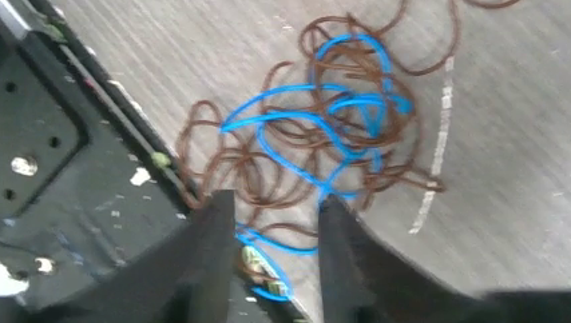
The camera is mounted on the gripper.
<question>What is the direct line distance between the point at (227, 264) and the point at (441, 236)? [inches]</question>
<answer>5.6 inches</answer>
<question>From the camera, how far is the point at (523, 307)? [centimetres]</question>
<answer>3.5 centimetres</answer>
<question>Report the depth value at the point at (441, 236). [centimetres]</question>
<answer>24.6 centimetres</answer>
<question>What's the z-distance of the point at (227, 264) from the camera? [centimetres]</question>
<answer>12.8 centimetres</answer>
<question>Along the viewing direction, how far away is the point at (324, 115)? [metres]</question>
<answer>0.256 metres</answer>
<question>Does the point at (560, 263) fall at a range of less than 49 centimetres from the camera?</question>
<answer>yes</answer>
